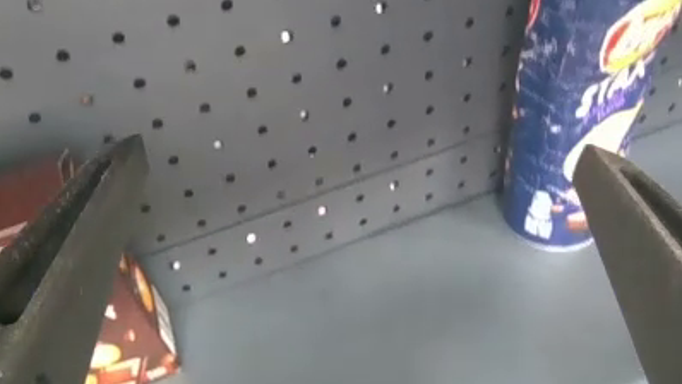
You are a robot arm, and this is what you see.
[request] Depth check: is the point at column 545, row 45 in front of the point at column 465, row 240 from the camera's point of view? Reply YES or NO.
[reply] YES
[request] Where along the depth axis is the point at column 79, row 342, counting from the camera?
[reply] 91 mm
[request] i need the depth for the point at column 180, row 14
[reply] 228 mm
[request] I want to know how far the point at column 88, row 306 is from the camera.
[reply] 93 mm
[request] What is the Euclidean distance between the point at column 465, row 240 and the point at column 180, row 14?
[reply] 238 mm
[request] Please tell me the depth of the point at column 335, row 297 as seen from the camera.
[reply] 356 mm
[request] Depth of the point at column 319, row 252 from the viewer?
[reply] 369 mm
